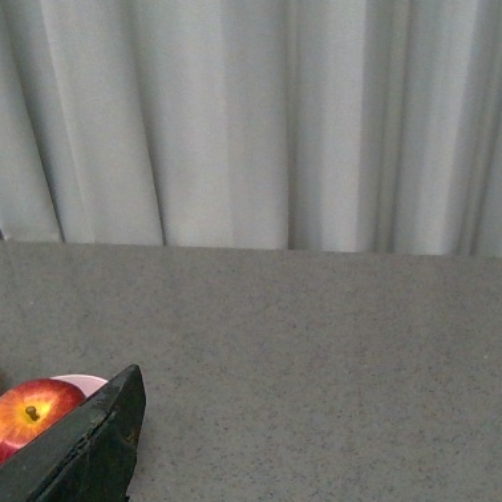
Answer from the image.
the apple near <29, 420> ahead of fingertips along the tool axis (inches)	7
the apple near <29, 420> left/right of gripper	left
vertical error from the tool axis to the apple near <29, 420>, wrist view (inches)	down 8
